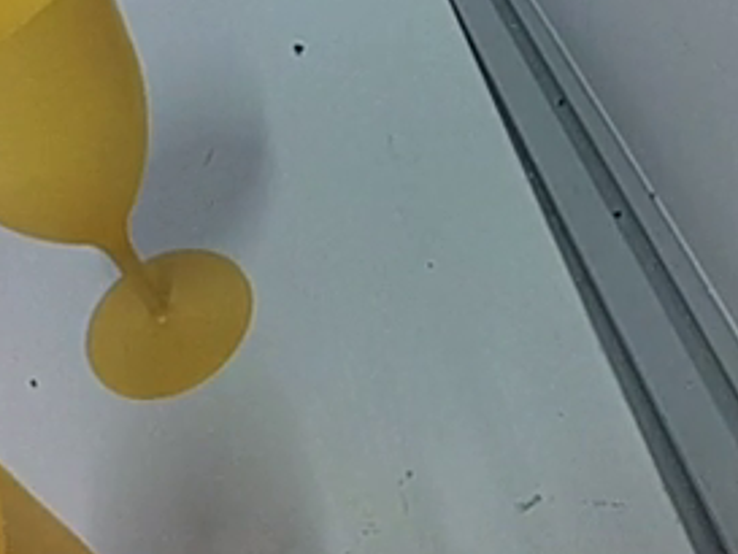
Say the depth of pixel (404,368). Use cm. 33.9 centimeters
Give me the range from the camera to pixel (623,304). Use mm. 337 millimeters
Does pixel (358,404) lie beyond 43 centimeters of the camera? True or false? False
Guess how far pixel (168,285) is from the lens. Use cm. 38.7 centimeters
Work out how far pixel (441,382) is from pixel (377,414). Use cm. 2.6 centimeters
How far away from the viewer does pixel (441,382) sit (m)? 0.331 meters
